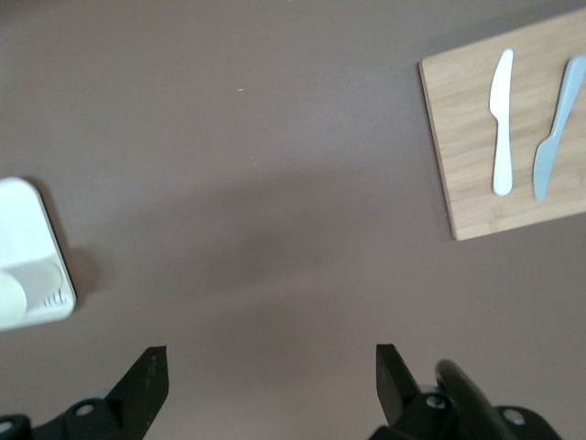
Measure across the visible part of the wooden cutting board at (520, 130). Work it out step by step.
Real size ≈ 23.7 cm
Edge pixels: (501, 35), (539, 221)
Size in the image = √((539 − 501)² + (221 − 35)²) = 190 px
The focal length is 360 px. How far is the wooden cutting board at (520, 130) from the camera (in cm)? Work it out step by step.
Depth = focal length × real size / size in the image = 360 × 23.7 / 190 = 44.9 cm
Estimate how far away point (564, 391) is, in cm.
51.8
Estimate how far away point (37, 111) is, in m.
0.496
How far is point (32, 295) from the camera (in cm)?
49.1
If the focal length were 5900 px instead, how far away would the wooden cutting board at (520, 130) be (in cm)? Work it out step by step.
Depth = focal length × real size / size in the image = 5900 × 23.7 / 190 = 735.9 cm
